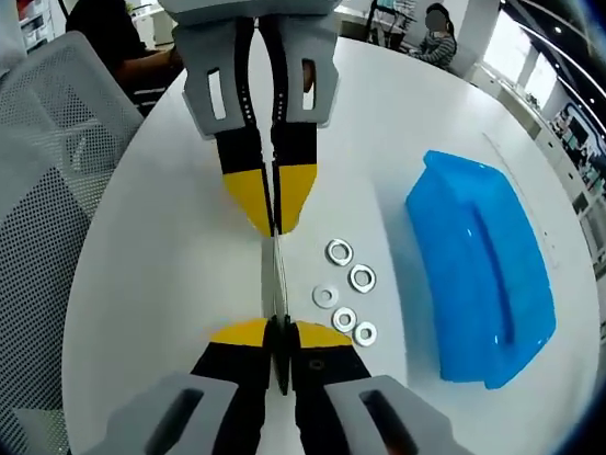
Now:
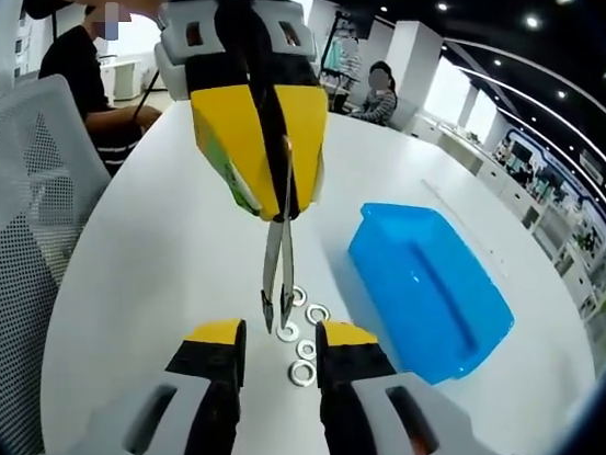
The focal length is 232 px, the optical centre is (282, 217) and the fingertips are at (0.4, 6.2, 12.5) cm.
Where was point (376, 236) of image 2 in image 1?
[437, 190]
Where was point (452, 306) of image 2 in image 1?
[502, 290]
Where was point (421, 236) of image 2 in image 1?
[482, 197]
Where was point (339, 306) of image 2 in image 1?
[387, 269]
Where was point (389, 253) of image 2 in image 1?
[448, 213]
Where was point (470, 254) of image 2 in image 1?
[529, 228]
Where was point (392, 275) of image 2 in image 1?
[449, 240]
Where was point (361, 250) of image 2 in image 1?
[418, 205]
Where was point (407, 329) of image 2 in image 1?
[456, 312]
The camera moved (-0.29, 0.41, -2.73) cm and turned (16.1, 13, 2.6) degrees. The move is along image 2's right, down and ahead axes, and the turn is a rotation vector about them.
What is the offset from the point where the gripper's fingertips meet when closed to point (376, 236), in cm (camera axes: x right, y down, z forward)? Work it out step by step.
Match in image 1: (437, 190)
Lens distortion: too large to triangulate
Estimated depth ≈ 18.0 cm
Right of the camera ≈ 7.8 cm
Down from the camera ≈ 1.6 cm
Offset = (right, down, depth) − fingertips = (7.8, 1.6, 18.0) − (0.4, 6.2, 12.5) = (7.4, -4.6, 5.5) cm
Is that point where the fingertips would close? no
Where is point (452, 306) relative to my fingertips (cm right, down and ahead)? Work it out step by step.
Match in image 1: (502, 290)
Lens distortion: too large to triangulate
Estimated depth ≈ 18.3 cm
Right of the camera ≈ 17.9 cm
Down from the camera ≈ 9.5 cm
Offset = (right, down, depth) − fingertips = (17.9, 9.5, 18.3) − (0.4, 6.2, 12.5) = (17.5, 3.3, 5.8) cm
Is that point where the fingertips would close? no
